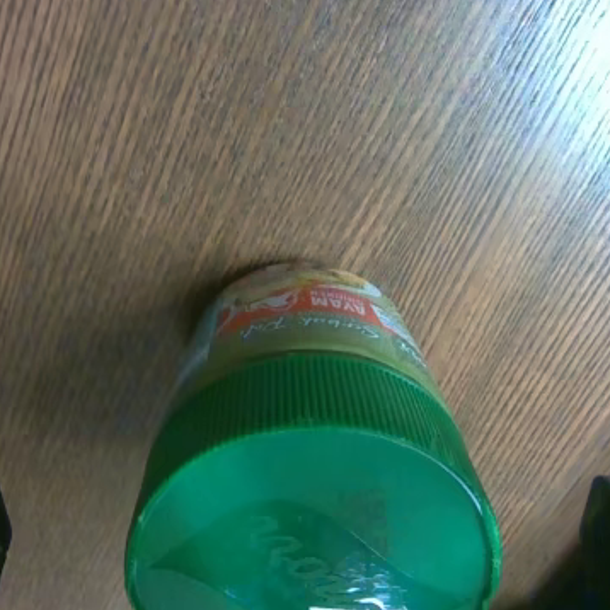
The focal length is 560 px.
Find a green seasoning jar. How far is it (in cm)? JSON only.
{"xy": [314, 510], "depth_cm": 8.9}
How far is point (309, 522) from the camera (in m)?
0.09
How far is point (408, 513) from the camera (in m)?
0.09
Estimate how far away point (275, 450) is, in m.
0.09
